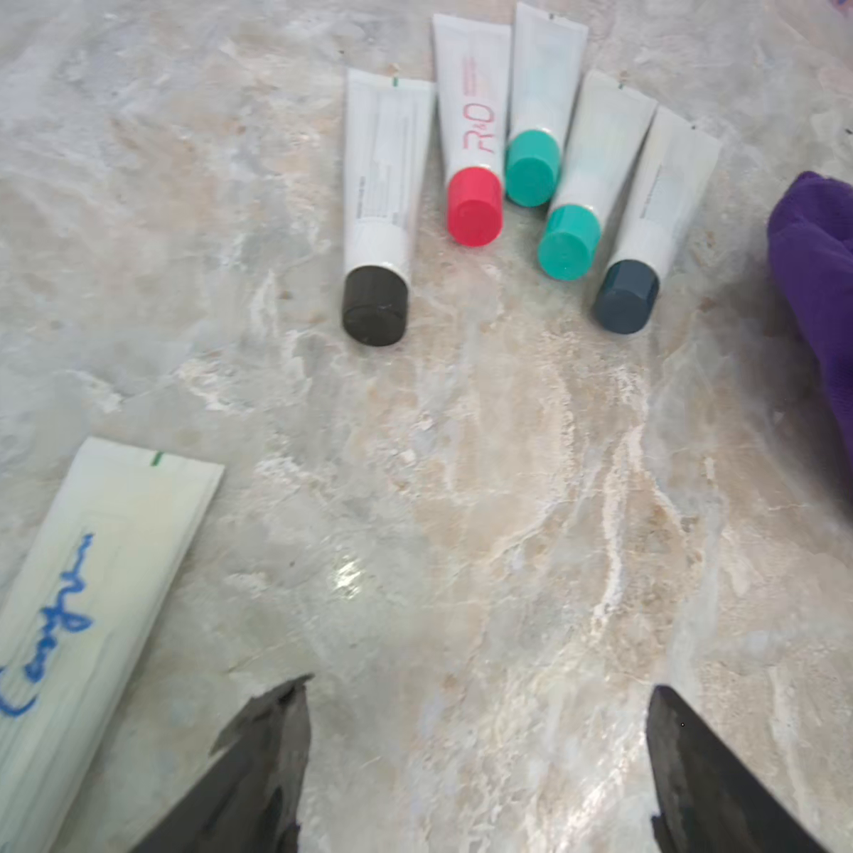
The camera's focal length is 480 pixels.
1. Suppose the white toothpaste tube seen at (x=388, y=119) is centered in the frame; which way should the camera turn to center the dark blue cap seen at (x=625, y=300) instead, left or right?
right
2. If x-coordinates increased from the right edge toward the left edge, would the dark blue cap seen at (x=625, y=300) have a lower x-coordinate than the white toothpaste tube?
yes
